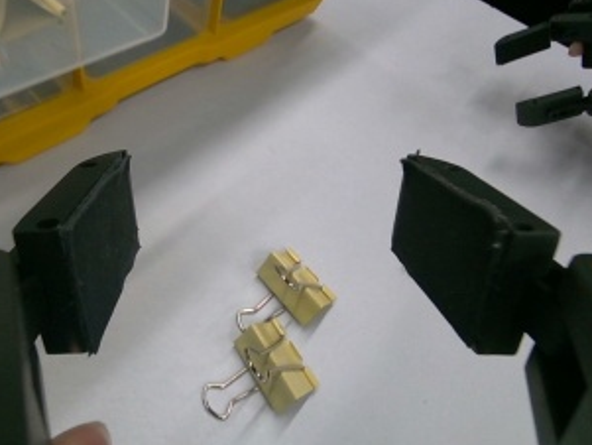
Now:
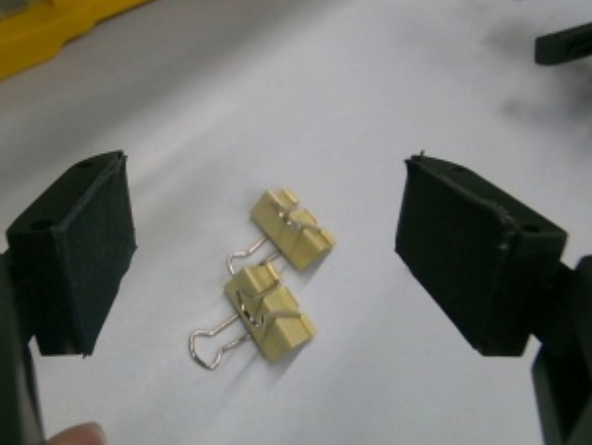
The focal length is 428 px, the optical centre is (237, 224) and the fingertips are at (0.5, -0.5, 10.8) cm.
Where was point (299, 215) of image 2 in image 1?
[302, 273]
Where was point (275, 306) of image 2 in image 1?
[281, 360]
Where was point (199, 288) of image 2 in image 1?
[211, 343]
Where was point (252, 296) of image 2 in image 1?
[259, 352]
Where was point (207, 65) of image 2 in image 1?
[217, 135]
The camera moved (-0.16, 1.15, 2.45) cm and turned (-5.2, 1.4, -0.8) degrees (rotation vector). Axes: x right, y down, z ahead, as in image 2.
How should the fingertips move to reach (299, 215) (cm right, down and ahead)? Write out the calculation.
In image 1: (302, 273)
Lens distortion: small
Corrected for the turn = (302, 273) rotated by (5.2, -1.4, 0.8) degrees = (291, 235)
Disparity in y = 235 - 215 = 20 px
Pixels from centre = 235 - 224 = 11 px
Depth = (focal length * move down - pixels from centre * move ahead) / disparity = (428 * 1.15 - 11 * 2.45) / 20 = (492.2 - 26.95) / 20 = 465.25 / 20 = 23.3 cm
Right of the camera = (x - centre x) * depth / focal length = (299 - 237) * 23.3 / 428 = 3.4 cm
Down from the camera = (y - centre y) * depth / focal length = (215 - 224) * 23.3 / 428 = -0.5 cm
Offset = (right, down, depth) - fingertips = (3.4, -0.5, 23.3) - (0.5, -0.5, 10.8) = (2.9, 0.0, 12.5) cm
Is that point where the fingertips would close? no
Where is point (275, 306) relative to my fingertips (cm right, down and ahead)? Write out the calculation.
In image 1: (281, 360)
Lens distortion: small
Corrected for the turn = (281, 360) rotated by (5.2, -1.4, 0.8) degrees = (268, 319)
Disparity in y = 319 - 306 = 13 px
Pixels from centre = 319 - 224 = 95 px
Depth = (focal length * move down - pixels from centre * move ahead) / disparity = (428 * 1.15 - 95 * 2.45) / 13 = (492.2 - 232.75) / 13 = 259.45 / 13 = 20.0 cm
Right of the camera = (x - centre x) * depth / focal length = (275 - 237) * 20.0 / 428 = 1.8 cm
Down from the camera = (y - centre y) * depth / focal length = (306 - 224) * 20.0 / 428 = 3.8 cm
Offset = (right, down, depth) - fingertips = (1.8, 3.8, 20.0) - (0.5, -0.5, 10.8) = (1.3, 4.3, 9.2) cm
Is that point where the fingertips would close? no
